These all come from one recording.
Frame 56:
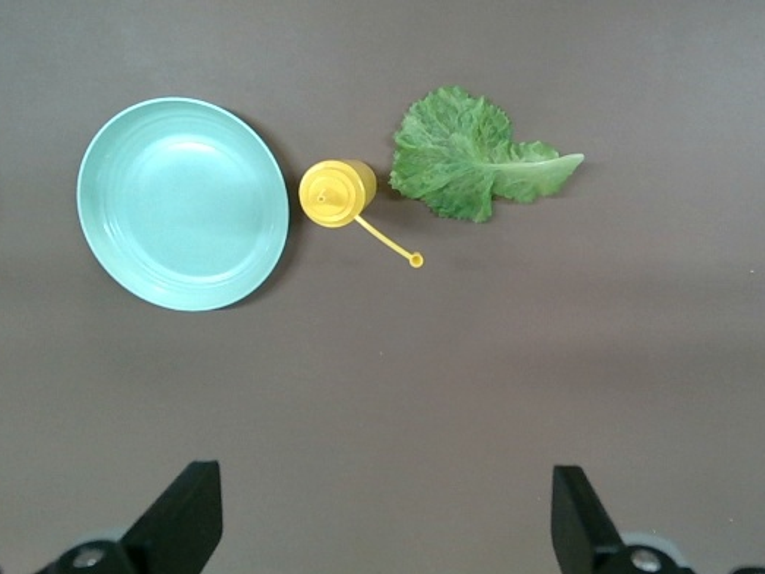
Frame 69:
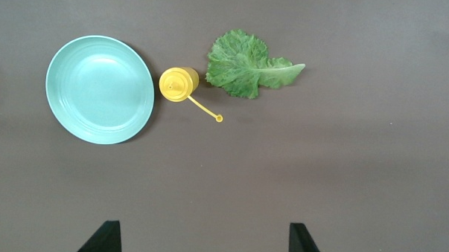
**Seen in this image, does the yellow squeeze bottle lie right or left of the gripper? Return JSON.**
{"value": "left"}

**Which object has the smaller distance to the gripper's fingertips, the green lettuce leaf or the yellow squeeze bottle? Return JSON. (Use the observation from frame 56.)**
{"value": "yellow squeeze bottle"}

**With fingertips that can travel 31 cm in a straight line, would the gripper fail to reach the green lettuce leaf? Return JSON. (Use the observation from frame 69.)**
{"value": true}

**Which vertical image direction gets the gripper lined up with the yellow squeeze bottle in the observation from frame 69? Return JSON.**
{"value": "up"}

